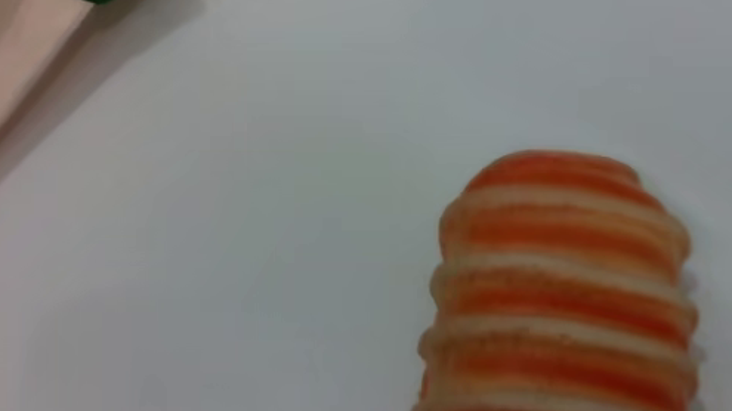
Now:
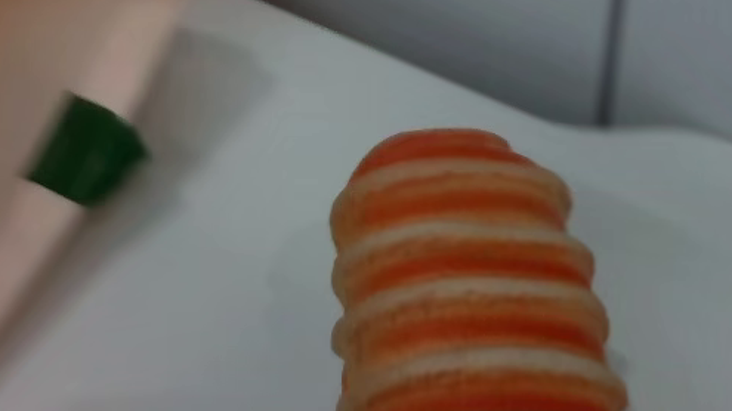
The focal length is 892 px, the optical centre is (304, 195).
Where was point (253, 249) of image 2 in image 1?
[282, 52]
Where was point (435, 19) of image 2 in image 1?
out of view
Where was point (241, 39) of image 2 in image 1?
out of view
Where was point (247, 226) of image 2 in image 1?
[276, 29]
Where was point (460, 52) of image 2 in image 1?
out of view
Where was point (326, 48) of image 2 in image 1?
out of view
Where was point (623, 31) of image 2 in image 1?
out of view
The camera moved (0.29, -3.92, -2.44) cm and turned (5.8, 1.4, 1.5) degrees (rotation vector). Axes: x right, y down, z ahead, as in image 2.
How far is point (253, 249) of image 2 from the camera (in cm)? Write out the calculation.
Match in image 1: (282, 52)
Lens distortion: small
Corrected for the turn = (282, 52) rotated by (-5.8, -1.4, -1.5) degrees = (258, 144)
Parallax in y = 144 - 249 = -105 px
Pixels from centre = 144 - 195 = -51 px
Depth = (focal length * move down - pixels from centre * move ahead) / parallax = (892 * (-3.92) - (-51) * (-2.44)) / (-105) = (-3496.64 - 124.44) / (-105) = -3621.08 / (-105) = 34.5 cm
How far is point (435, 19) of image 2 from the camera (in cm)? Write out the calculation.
Match in image 1: out of view, so can't triangulate
Depth by eye ≈ 40.9 cm
